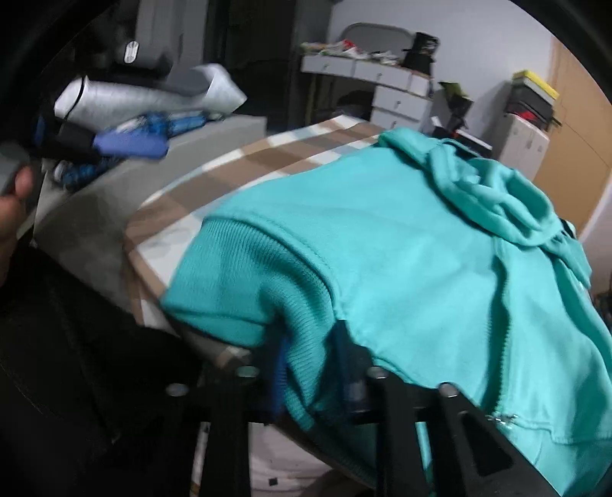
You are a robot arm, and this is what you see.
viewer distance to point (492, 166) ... 29.0 centimetres
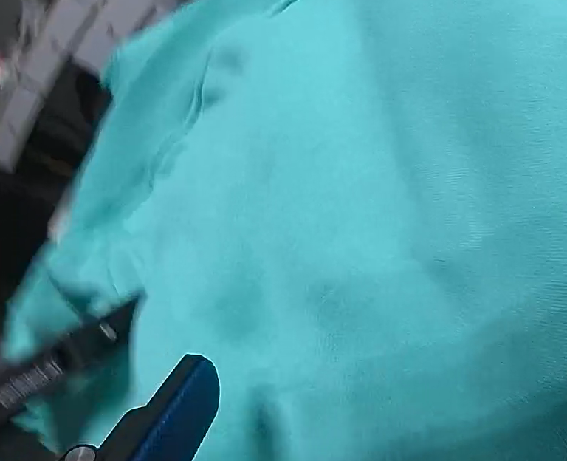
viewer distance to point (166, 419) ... 8.6 centimetres
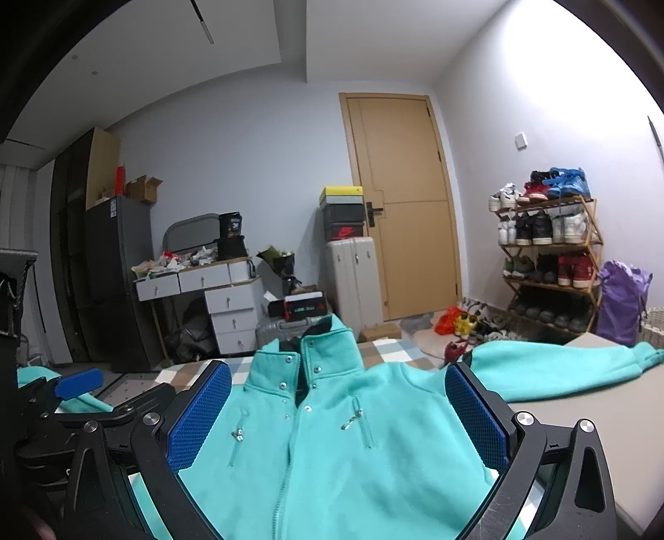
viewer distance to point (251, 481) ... 26.2 centimetres
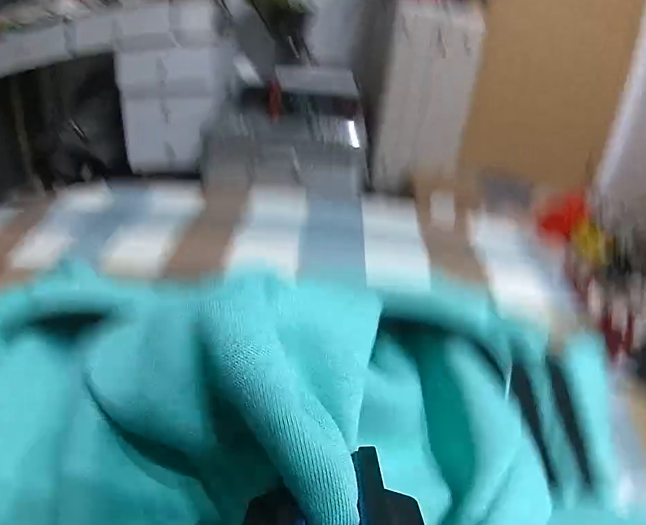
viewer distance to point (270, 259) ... 42.8 centimetres
